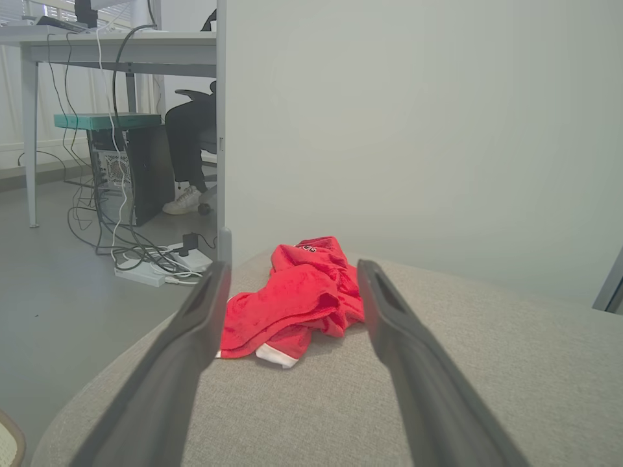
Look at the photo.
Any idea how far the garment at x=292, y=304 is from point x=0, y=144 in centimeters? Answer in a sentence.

As the crow flies, the garment at x=292, y=304 to point x=0, y=144 is 258.6 cm.

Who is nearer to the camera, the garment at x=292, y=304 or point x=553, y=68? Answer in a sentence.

Between the garment at x=292, y=304 and point x=553, y=68, the one more in the foreground is the garment at x=292, y=304.

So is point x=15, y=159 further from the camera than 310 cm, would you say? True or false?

False.

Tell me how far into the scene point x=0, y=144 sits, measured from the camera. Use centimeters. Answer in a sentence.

In this image, the depth of point x=0, y=144 is roughly 190.4 cm.

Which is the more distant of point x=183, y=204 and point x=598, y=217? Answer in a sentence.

Between point x=183, y=204 and point x=598, y=217, the one lying at greater depth is point x=183, y=204.

